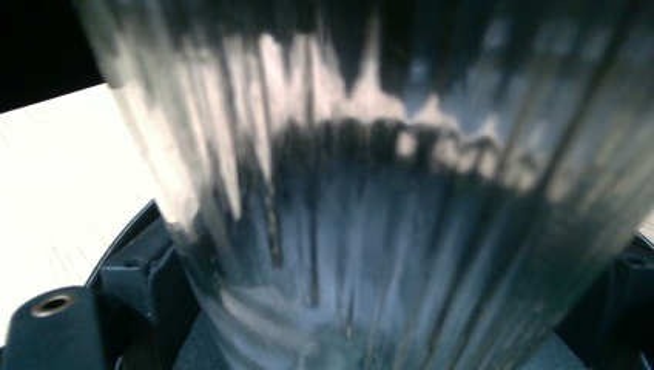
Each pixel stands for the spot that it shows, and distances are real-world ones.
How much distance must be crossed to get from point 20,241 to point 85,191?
4.7 cm

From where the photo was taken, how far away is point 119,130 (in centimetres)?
29.8

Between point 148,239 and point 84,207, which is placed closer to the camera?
point 148,239

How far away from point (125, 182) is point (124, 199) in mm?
19

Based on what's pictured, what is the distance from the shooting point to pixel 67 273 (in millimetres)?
190

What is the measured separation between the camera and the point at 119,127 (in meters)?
0.302

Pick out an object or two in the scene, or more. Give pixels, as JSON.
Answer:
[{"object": "ribbed glass", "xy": [386, 191]}]

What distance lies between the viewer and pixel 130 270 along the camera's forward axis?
0.060 metres

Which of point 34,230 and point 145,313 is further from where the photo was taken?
point 34,230

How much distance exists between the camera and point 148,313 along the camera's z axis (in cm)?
6.2

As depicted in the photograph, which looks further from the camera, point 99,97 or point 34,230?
point 99,97

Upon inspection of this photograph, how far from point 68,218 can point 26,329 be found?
0.691 ft

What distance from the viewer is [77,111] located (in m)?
0.320

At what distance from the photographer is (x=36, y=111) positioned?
1.046 feet

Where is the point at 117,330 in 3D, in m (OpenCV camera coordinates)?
(-0.039, 0.027, 0.062)

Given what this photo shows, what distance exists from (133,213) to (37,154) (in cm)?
12.2

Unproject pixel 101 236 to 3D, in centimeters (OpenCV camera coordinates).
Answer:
(-14.3, 3.3, 21.1)

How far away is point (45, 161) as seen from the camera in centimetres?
26.5
